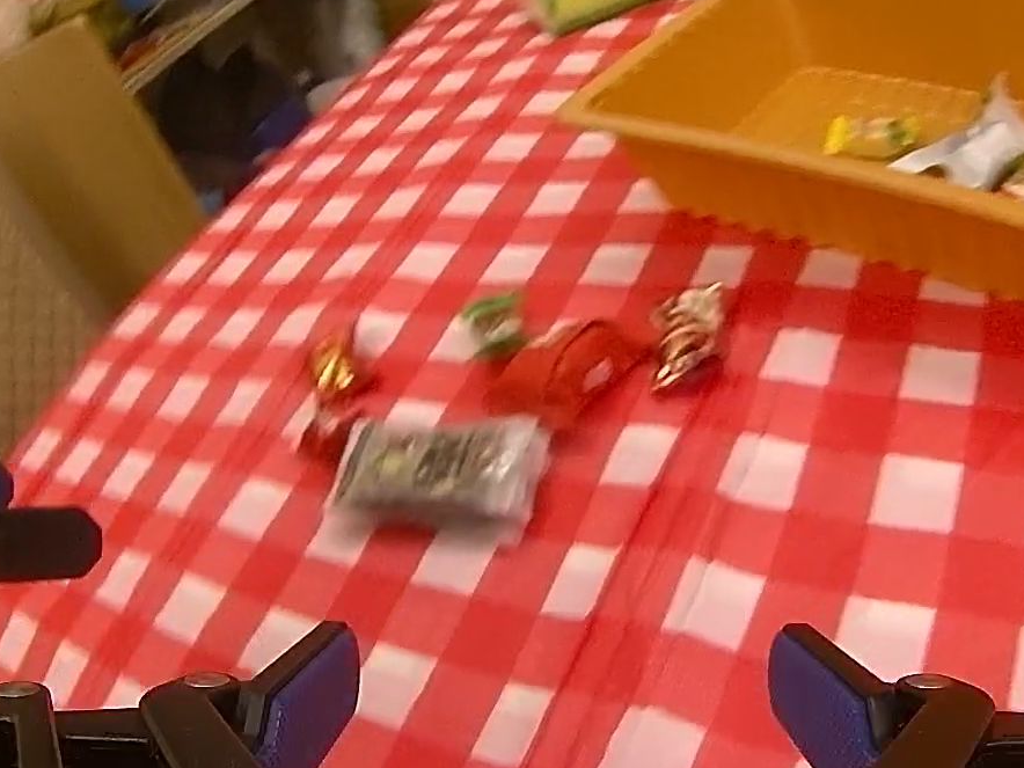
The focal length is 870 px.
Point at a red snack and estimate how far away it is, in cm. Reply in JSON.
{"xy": [550, 379], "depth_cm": 33.0}
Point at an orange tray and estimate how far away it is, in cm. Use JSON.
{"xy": [724, 108], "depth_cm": 43.9}
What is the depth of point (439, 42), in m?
0.71
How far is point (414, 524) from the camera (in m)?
0.33
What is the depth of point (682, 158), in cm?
36.7
